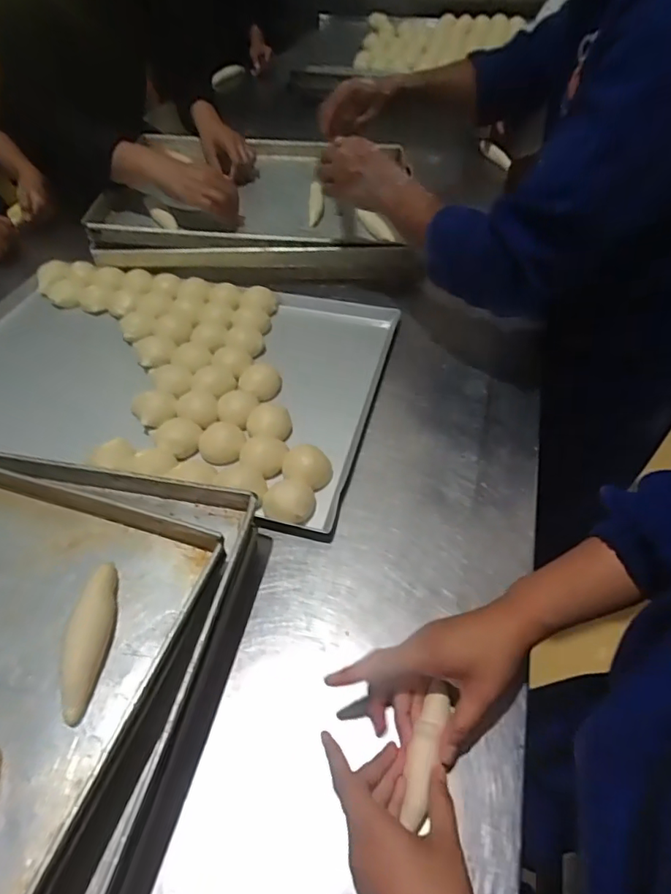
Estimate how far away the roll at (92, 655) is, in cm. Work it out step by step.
Edge pixels: (115, 566), (64, 721)
Actual size: about 13.0 cm
Size in the image = sqrt((115 - 64)^2 + (721 - 566)^2) = 163 px
Focal length: about 530 px
Distance = focal length * actual size / size in the image = 530 * 13.0 / 163 = 42.3 cm
